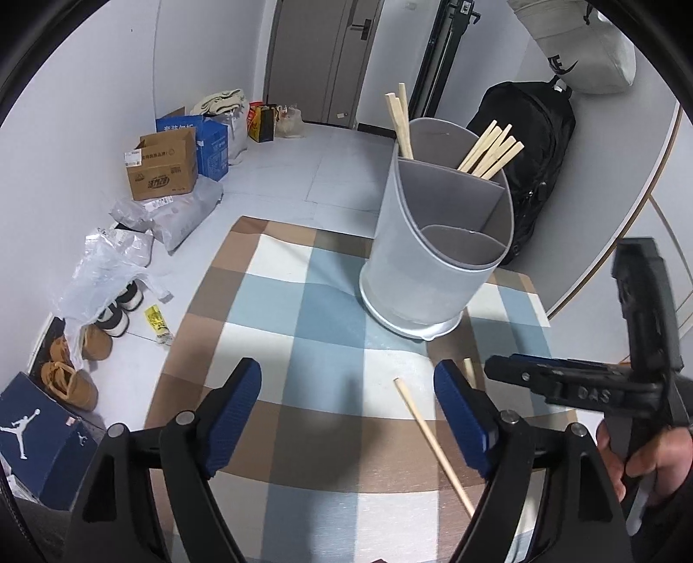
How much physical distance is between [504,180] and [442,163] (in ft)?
0.191

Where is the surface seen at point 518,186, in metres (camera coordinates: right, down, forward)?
(0.296, -0.187, 0.360)

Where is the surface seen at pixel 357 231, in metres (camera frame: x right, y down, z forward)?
(0.046, -0.257, 1.042)

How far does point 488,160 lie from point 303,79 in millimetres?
2353

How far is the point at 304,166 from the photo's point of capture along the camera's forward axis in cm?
136.8

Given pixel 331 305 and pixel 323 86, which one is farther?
pixel 323 86

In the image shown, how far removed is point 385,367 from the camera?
224mm

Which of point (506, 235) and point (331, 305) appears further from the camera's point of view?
point (331, 305)

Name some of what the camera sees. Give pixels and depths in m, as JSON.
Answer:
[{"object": "checked cloth", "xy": [303, 312], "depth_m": 0.245}, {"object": "grey divided utensil holder", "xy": [433, 243], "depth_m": 0.179}, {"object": "black backpack", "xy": [533, 152], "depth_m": 0.304}]

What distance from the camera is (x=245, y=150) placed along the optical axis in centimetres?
139.3

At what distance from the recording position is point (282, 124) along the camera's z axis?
1556 mm

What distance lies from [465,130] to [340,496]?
0.311 m

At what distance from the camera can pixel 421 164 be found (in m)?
0.179

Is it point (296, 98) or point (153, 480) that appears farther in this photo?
point (296, 98)

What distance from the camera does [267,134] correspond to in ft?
4.958

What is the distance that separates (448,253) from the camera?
186 mm

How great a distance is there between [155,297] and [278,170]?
94.2cm

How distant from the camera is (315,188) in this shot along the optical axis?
121.5 cm
